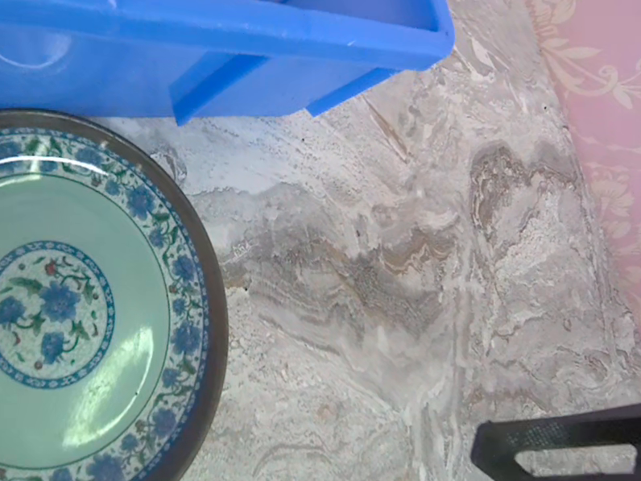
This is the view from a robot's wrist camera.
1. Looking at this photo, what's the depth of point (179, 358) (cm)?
22.9 cm
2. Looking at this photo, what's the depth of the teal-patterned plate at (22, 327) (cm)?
18.6 cm
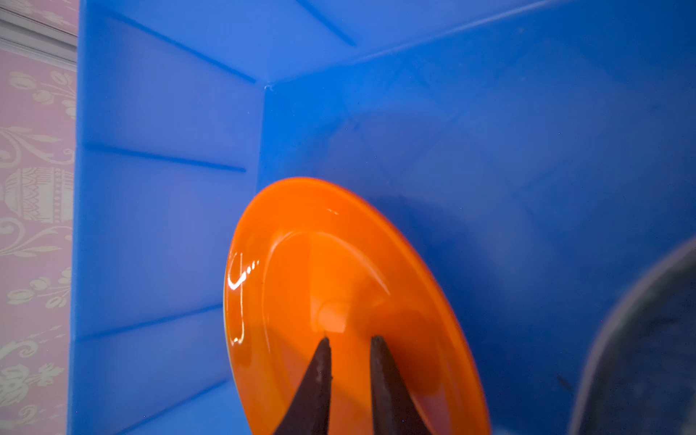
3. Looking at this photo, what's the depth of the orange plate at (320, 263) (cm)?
12.2 cm
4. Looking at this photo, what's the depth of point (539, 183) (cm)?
7.7 cm
